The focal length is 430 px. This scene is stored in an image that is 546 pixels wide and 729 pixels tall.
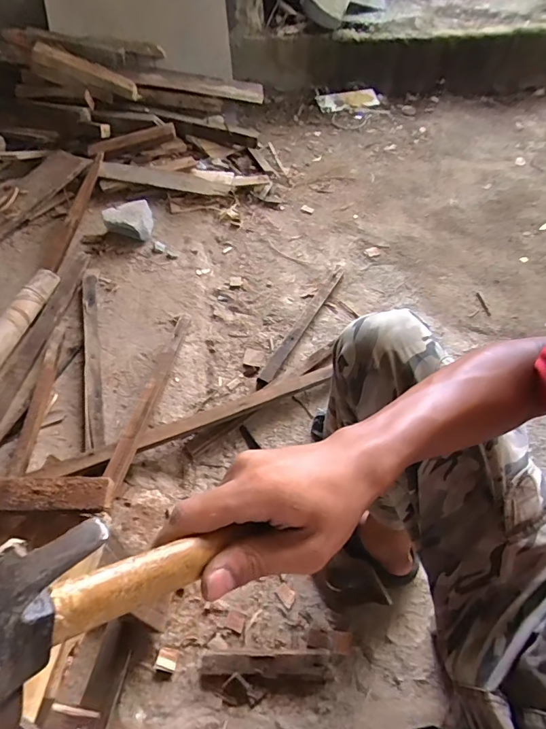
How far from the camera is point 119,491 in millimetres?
834

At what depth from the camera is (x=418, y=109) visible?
188.2cm

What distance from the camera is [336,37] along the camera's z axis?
5.490ft

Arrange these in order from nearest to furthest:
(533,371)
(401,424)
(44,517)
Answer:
1. (401,424)
2. (533,371)
3. (44,517)

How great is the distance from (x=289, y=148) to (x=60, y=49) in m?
0.799

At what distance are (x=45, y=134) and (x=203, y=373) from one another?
104.1 centimetres

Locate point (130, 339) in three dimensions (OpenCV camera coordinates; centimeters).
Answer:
(-34.3, -5.9, 103.6)

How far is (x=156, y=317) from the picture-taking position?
1.086 meters

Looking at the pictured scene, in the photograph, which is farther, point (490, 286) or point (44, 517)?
point (490, 286)

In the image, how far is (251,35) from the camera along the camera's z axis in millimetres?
1585

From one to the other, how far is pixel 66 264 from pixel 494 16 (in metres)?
2.392

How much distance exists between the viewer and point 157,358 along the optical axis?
100.5cm

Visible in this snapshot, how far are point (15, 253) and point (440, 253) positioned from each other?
1.250 meters

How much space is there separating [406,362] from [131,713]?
25.81 inches

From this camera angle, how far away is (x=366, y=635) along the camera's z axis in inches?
28.81

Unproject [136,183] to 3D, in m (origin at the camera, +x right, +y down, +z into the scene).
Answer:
(-0.422, -0.561, 1.340)

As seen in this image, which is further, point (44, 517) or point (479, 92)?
point (479, 92)

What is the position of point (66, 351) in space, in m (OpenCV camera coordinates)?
(-0.479, -0.029, 1.005)

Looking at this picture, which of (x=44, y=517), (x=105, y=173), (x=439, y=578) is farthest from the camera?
(x=105, y=173)

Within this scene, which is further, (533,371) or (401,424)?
(533,371)

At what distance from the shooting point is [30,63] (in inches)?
54.22

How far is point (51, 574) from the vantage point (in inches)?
5.80

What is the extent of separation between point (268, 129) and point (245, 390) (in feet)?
3.897
